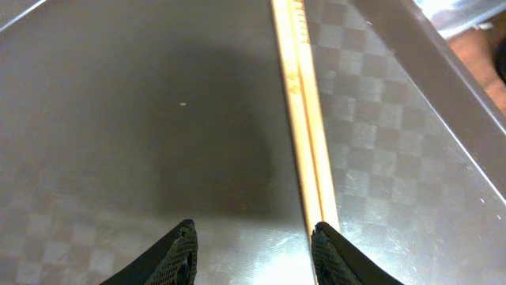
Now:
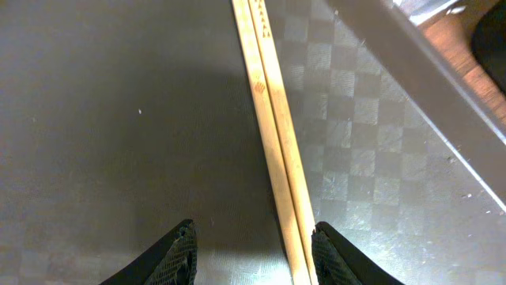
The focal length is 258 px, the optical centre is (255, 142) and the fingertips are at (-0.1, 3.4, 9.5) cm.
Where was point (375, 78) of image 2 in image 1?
[401, 86]
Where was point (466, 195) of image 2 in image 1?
[479, 201]
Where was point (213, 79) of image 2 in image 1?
[252, 78]
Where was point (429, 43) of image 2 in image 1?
[455, 56]
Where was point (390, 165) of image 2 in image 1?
[409, 167]
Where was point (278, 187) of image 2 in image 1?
[306, 181]
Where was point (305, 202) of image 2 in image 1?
[329, 196]
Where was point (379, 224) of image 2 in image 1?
[395, 221]
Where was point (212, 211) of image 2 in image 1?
[244, 198]
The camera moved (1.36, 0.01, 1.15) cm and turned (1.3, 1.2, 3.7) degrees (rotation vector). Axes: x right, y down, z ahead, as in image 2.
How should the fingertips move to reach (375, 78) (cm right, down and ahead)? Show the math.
In image 1: (401, 86)
Lens distortion: small
With the camera's turn undone = (401, 86) rotated by (-1.3, -1.2, -3.7) degrees = (390, 84)
Disparity in x = 390 − 375 = 15 px
Pixels from centre = 390 − 255 = 135 px
Depth = (focal length × move right − pixels from centre × move ahead) ÷ disparity = (258 × 1.36 − 135 × 1.15) ÷ 15 = (350.88 − 155.25) ÷ 15 = 195.63 ÷ 15 = 13.0 cm
Right of the camera = (x − centre x) × depth ÷ focal length = (375 − 255) × 13.0 ÷ 258 = 6.0 cm
Down from the camera = (y − centre y) × depth ÷ focal length = (78 − 142) × 13.0 ÷ 258 = -3.2 cm
Offset = (right, down, depth) − fingertips = (6.0, -3.2, 13.0) − (-0.1, 3.4, 9.5) = (6.1, -6.6, 3.5) cm
Is that point where the fingertips would close? no
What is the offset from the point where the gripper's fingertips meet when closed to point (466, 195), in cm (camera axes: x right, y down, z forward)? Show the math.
In image 1: (479, 201)
Lens distortion: small
With the camera's turn undone = (479, 201) rotated by (-1.3, -1.2, -3.7) degrees = (474, 192)
Disparity in x = 474 − 466 = 8 px, too small to triangulate
Depth ≈ 12.2 cm
Right of the camera ≈ 10.2 cm
Down from the camera ≈ 2.5 cm
Offset = (right, down, depth) − fingertips = (10.2, 2.5, 12.2) − (-0.1, 3.4, 9.5) = (10.3, -0.9, 2.7) cm
Is that point where the fingertips would close? no
